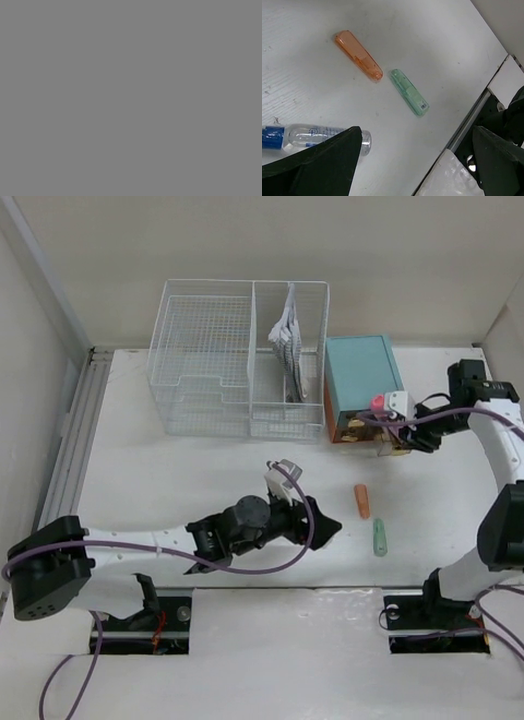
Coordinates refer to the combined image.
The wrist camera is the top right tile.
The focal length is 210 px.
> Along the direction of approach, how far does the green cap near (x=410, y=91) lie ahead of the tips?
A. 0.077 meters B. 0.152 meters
B. 0.152 meters
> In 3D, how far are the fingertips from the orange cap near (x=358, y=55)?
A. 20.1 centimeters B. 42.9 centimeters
A. 20.1 centimeters
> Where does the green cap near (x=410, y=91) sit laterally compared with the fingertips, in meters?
Left by 0.016 meters.
